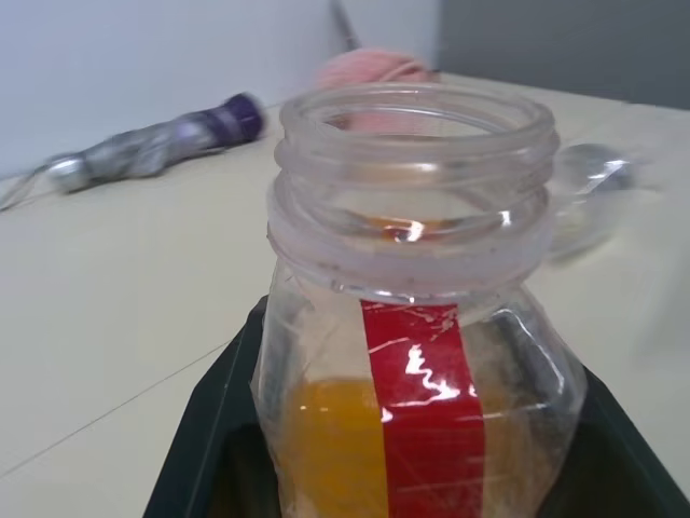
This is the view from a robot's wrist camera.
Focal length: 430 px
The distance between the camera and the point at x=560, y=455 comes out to 6.5 cm.
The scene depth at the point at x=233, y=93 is 61.6 cm.
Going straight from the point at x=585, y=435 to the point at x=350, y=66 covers 54.9 cm.
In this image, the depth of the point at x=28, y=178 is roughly 47.3 cm.
